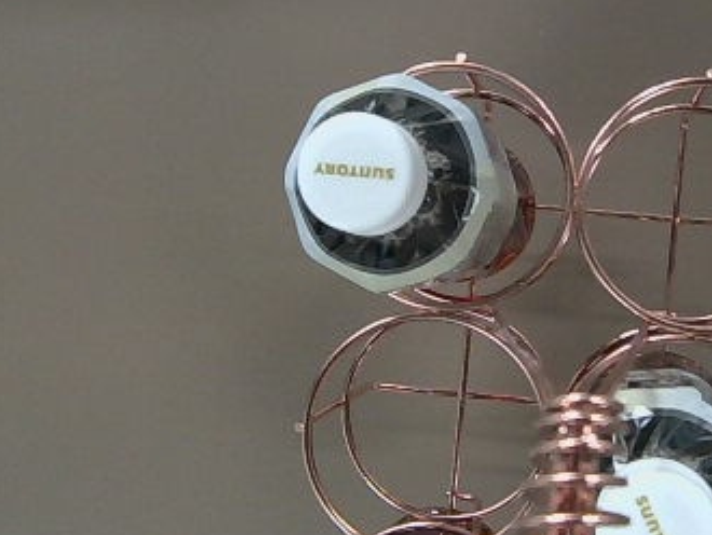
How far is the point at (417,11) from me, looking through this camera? 52.5 centimeters
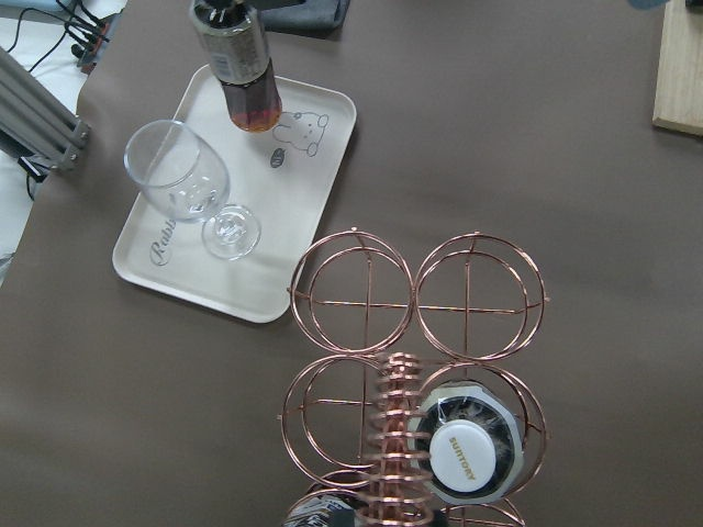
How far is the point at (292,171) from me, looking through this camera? 61.3 centimeters
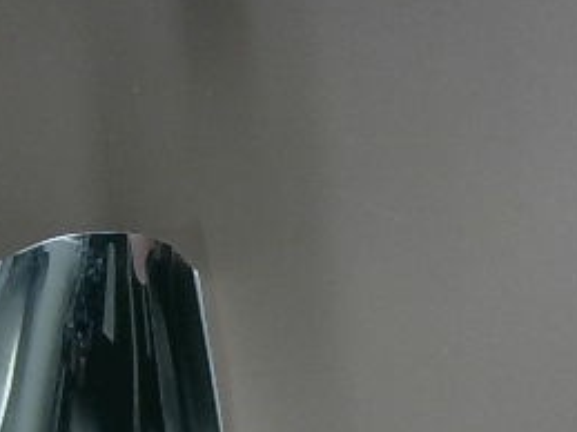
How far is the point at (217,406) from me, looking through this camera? 36.3 centimeters
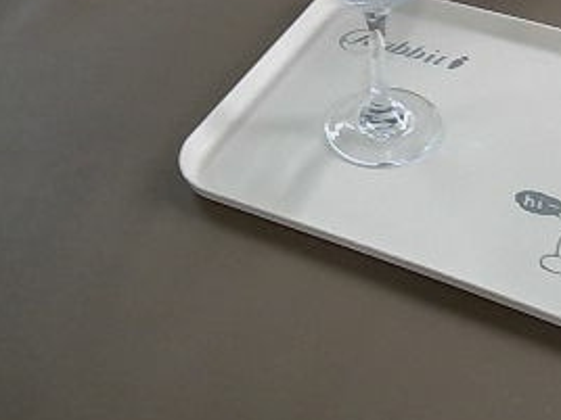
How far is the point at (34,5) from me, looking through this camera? 71.3 centimeters
